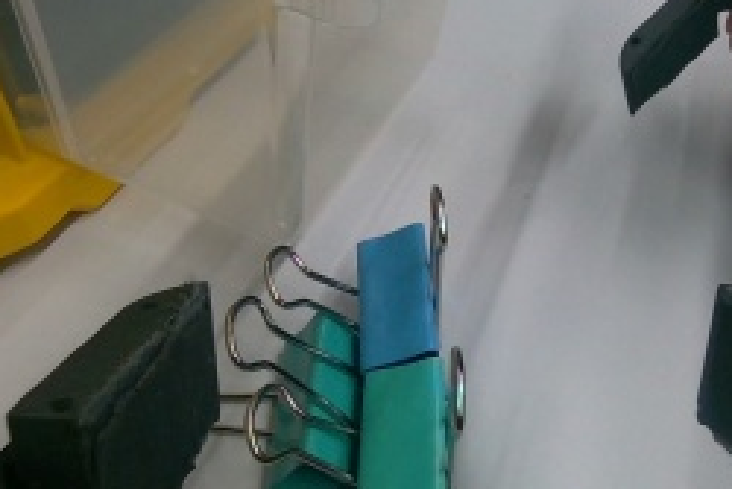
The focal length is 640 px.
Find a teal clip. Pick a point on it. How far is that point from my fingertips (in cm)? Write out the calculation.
Where the fingertips would meet: at (458, 320), depth ≈ 11.4 cm
Teal clip: at (411, 405), depth ≈ 14.7 cm
Forward = object depth - fingertip depth = 14.7 - 11.4 = 3.3 cm
Right of the fingertips ≈ -0.8 cm
Down from the fingertips ≈ 2.2 cm
Distance = sqrt(forward^2 + right^2 + down^2) = sqrt(3.3^2 + (-0.8)^2 + 2.2^2) = 4.0 cm
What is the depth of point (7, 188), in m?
0.172
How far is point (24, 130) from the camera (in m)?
0.172
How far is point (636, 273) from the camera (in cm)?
21.9
